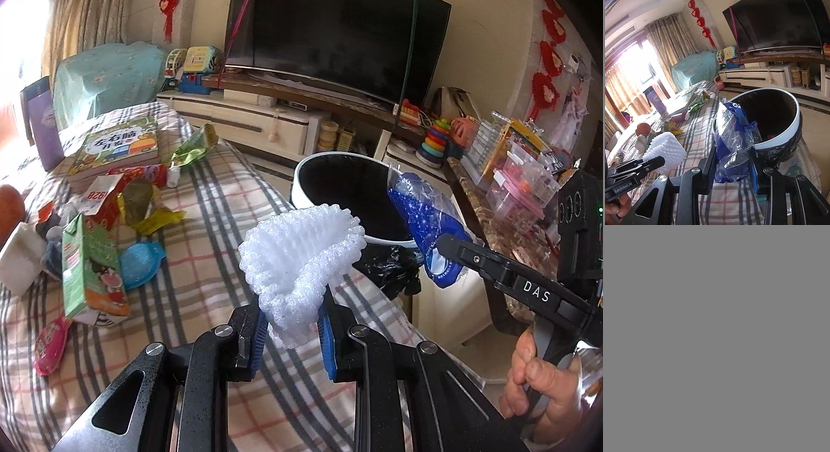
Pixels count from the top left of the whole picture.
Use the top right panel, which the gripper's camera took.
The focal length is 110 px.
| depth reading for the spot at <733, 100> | 0.320 meters |
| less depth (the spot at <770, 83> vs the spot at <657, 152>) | the spot at <657, 152> |
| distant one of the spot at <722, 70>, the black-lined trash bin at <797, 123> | the spot at <722, 70> |
